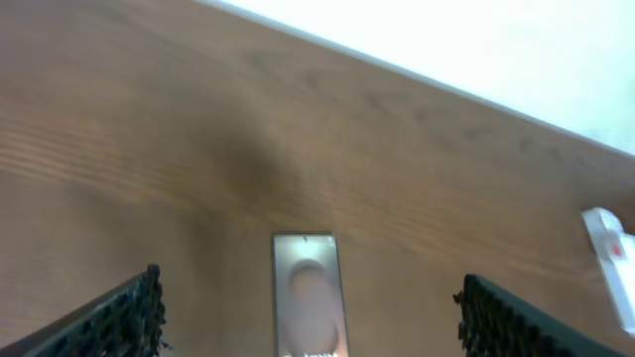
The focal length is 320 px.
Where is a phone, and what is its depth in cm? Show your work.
Position in the image: (312, 336)
Opposite edges: (275, 296), (341, 294)
Size in the image = √((341 − 275)² + (296 − 294)²) = 66 px
Physical size ≈ 7.5 cm
Distance = focal length × physical size / size in the image = 320 × 7.5 / 66 = 36.4 cm
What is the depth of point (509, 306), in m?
0.077
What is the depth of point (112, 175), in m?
0.341
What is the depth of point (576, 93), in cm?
63.1
